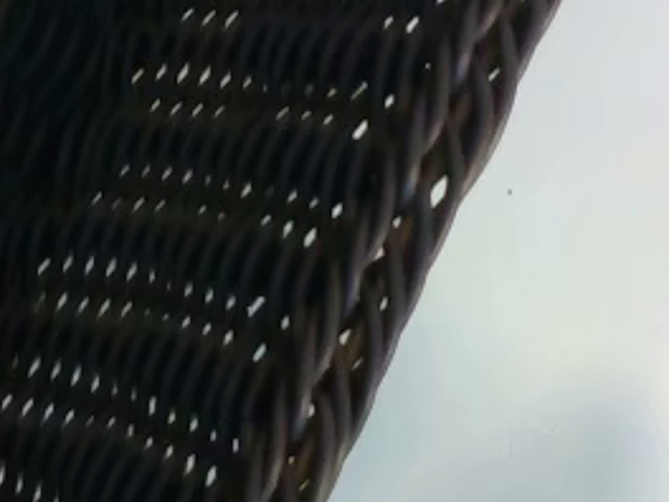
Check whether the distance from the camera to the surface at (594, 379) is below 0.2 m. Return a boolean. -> False
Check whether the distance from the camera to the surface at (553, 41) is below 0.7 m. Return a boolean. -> True
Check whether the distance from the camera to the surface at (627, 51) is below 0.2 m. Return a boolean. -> False
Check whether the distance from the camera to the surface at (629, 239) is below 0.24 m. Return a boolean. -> False
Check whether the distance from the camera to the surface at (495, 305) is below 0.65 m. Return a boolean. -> True
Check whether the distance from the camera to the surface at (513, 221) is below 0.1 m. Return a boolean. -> False
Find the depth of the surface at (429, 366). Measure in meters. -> 0.287
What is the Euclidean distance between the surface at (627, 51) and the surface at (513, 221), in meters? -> 0.050
